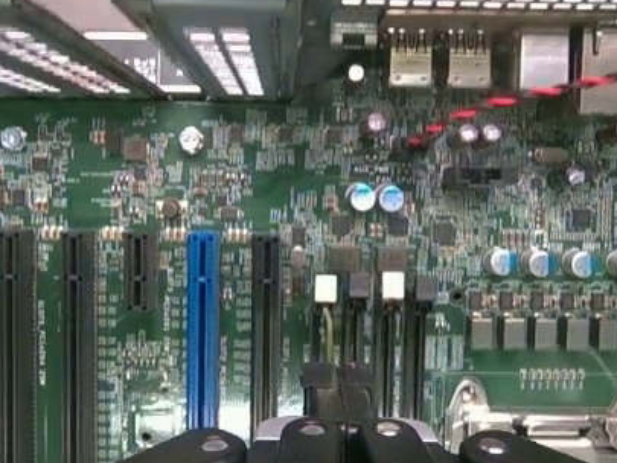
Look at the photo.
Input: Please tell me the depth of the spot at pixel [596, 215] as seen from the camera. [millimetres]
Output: 201 millimetres
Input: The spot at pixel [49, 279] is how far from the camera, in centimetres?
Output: 19.7 centimetres
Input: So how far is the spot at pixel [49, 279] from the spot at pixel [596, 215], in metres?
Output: 0.183 metres
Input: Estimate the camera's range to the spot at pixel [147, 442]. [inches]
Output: 8.0 inches
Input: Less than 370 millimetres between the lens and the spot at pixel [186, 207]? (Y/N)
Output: Y
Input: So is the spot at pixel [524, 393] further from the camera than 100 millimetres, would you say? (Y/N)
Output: Y
